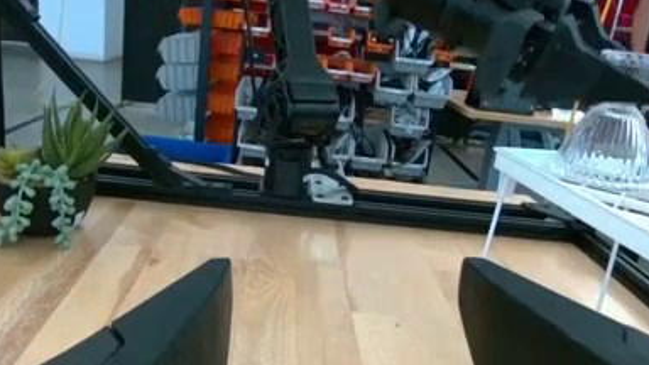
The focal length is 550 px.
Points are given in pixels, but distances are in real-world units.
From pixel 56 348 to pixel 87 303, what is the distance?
0.060m

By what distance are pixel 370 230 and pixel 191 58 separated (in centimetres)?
228.3

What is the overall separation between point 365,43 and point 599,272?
176.8cm

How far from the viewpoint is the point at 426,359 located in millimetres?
421

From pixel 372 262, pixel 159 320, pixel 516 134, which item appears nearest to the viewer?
pixel 159 320

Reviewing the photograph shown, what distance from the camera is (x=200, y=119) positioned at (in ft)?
9.014

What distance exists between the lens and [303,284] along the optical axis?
50.5 cm

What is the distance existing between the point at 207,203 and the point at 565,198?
16.77 inches

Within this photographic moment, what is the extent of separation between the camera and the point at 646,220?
0.323 meters

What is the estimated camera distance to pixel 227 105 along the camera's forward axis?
2718 millimetres

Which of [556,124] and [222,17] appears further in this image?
[222,17]

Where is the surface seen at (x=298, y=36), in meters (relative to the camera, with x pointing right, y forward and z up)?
(-0.032, 0.631, 0.169)

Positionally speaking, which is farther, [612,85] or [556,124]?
[556,124]

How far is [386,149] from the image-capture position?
2.359m

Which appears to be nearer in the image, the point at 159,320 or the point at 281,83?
the point at 159,320

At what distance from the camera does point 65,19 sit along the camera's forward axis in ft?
15.422

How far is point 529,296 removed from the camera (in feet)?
0.286

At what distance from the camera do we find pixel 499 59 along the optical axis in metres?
0.357

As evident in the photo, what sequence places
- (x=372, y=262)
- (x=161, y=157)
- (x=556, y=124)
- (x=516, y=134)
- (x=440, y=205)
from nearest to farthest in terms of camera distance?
1. (x=372, y=262)
2. (x=161, y=157)
3. (x=440, y=205)
4. (x=556, y=124)
5. (x=516, y=134)

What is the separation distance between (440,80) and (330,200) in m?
1.708

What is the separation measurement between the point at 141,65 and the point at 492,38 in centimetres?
465.8

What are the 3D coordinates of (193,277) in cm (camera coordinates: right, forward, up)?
(-2.3, 9.4, -1.7)

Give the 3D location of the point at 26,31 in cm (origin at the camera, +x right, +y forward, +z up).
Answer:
(-33.0, 58.0, 16.7)
